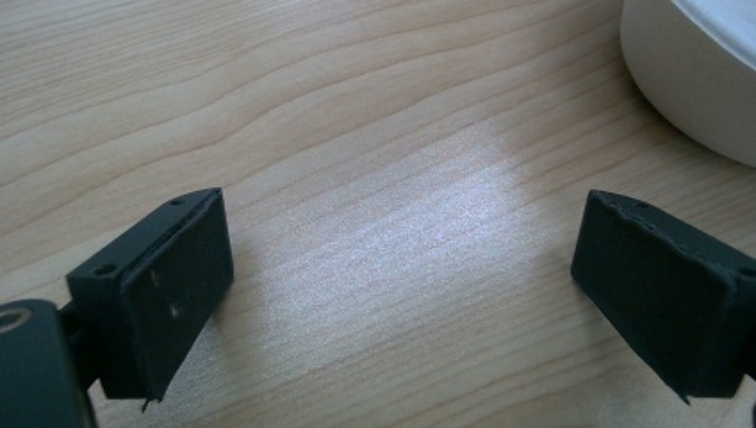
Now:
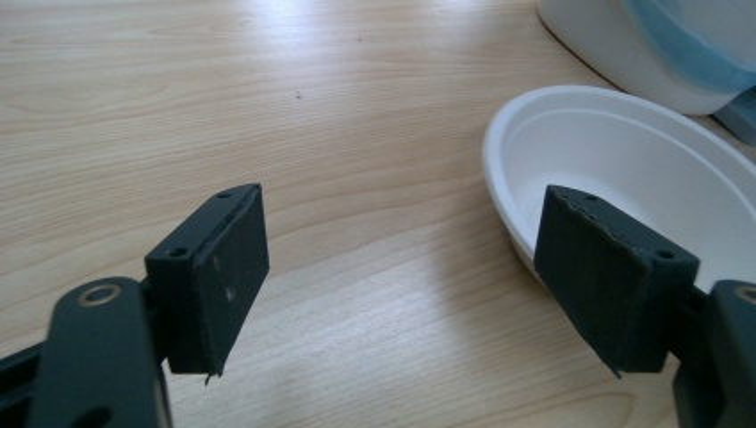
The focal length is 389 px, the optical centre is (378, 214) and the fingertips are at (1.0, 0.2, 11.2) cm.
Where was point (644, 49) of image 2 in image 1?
out of view
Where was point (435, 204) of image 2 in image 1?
[509, 40]
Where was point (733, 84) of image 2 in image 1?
out of view
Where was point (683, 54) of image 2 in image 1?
out of view
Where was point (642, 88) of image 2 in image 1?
out of view
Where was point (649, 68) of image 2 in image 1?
out of view
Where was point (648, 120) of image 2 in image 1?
out of view
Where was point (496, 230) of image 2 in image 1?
[614, 65]
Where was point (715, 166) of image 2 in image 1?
out of view
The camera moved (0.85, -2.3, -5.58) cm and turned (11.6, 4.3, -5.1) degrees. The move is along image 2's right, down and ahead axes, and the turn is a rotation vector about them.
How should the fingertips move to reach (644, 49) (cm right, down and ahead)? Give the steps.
In image 1: out of view, so can't triangulate
Estimated depth ≈ 25.2 cm
Right of the camera ≈ 17.5 cm
Down from the camera ≈ -10.9 cm
Offset = (right, down, depth) - fingertips = (17.5, -10.9, 25.2) - (1.0, 0.2, 11.2) = (16.5, -11.1, 14.0) cm
Would closing now pinch that exact spot? no
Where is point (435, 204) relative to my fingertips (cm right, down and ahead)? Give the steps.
In image 1: (509, 40)
Lens distortion: small
With the camera's turn undone = (509, 40) rotated by (-11.6, -4.3, 5.1) degrees = (480, 140)
Parallax in y = 140 - 204 = -64 px
Pixels from centre = 140 - 214 = -74 px
Depth = (focal length * move down - pixels from centre * move ahead) / parallax = (389 * (-2.3) - (-74) * (-5.58)) / (-64) = (-894.7 - 412.92) / (-64) = -1307.62 / (-64) = 20.4 cm
Right of the camera = (x - centre x) * depth / focal length = (435 - 378) * 20.4 / 389 = 3.0 cm
Down from the camera = (y - centre y) * depth / focal length = (204 - 214) * 20.4 / 389 = -0.5 cm
Offset = (right, down, depth) - fingertips = (3.0, -0.5, 20.4) - (1.0, 0.2, 11.2) = (2.0, -0.7, 9.2) cm
Would closing now pinch that exact spot? no
